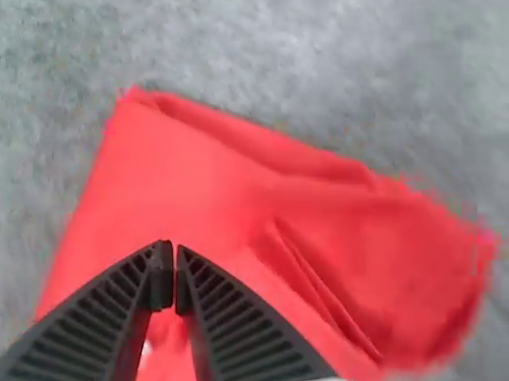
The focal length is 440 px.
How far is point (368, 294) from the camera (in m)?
0.210
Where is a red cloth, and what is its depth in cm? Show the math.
Pixel: (366, 264)
Edges: (82, 198), (467, 329)
Apparent span = √((467 − 82)² + (329 − 198)²) = 407 px
Real span ≈ 19.5 cm
Distance from the camera = focal length × real span / apparent span = 440 × 19.5 / 407 = 21.1 cm
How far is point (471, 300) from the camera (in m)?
0.211
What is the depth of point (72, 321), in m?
0.094
